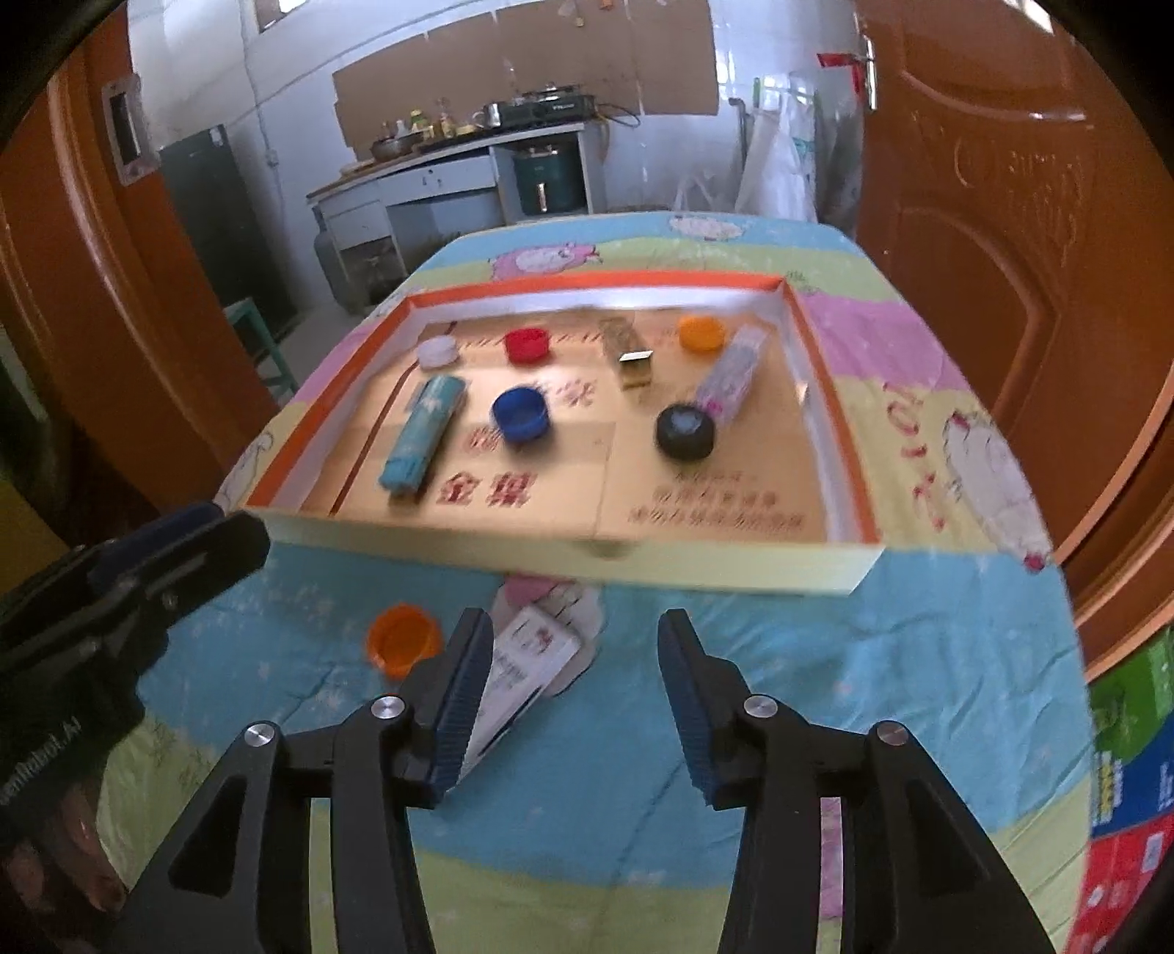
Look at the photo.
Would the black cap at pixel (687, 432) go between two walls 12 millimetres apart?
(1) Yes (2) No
(2) No
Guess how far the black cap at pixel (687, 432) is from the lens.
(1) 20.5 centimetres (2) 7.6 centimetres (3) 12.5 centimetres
(1) 20.5 centimetres
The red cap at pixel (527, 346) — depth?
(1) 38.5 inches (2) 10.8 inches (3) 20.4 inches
(2) 10.8 inches
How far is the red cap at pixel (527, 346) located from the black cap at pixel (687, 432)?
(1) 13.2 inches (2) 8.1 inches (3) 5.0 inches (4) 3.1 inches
(3) 5.0 inches
